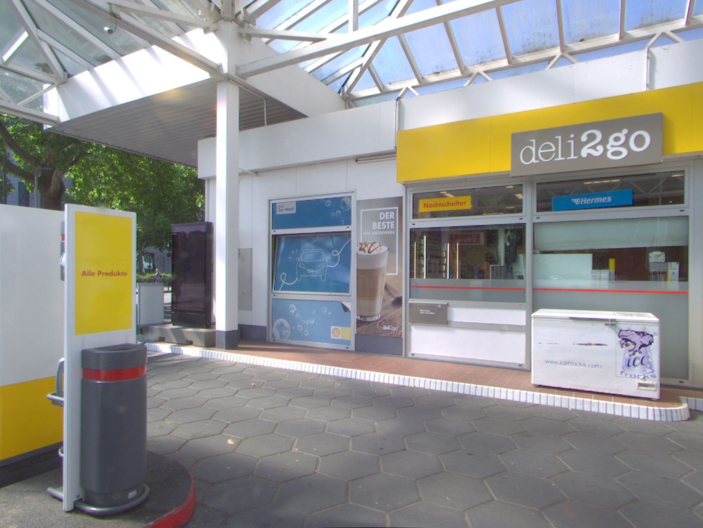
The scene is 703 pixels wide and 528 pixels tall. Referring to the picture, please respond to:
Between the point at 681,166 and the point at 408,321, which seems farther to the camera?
the point at 408,321

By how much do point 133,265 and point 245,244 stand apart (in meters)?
6.30

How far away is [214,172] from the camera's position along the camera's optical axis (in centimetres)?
943

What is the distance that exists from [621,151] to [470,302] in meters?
2.83

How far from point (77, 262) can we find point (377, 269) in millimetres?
5307

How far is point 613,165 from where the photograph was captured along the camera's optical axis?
5440 millimetres

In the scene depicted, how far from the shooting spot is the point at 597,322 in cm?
503

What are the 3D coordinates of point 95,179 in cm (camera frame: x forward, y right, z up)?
(2999, -1728, 546)

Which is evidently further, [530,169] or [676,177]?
[676,177]

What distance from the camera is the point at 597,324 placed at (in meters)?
5.03

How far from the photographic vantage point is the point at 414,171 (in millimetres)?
6879

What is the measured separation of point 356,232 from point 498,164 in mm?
2701

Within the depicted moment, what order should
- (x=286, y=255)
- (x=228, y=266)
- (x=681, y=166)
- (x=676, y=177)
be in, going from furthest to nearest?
1. (x=286, y=255)
2. (x=228, y=266)
3. (x=676, y=177)
4. (x=681, y=166)

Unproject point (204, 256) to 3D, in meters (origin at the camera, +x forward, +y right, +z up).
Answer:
(8.79, -2.95, 0.14)

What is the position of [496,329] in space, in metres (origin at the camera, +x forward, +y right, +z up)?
(6.47, 2.21, -0.96)

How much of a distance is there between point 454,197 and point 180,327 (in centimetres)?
609

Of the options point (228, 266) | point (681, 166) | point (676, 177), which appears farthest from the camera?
point (228, 266)

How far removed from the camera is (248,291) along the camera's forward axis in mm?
9092

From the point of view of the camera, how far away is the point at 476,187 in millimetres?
6694

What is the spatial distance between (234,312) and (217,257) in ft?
3.43

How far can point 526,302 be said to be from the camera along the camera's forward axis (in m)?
6.31

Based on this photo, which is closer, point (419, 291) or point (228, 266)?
point (419, 291)

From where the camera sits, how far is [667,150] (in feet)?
16.9
